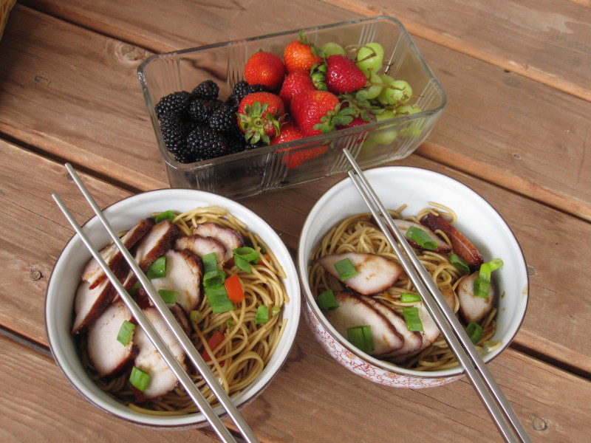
- true length of the strawberry at (319, 112): 4cm
- estimated width of the blackberry at (206, 143): 2cm
- the strawberry at (319, 112) depth from viewpoint: 46cm
- width of the strawberry at (319, 112): 3cm
- the white ceramic bowl at (100, 238) real width: 15cm
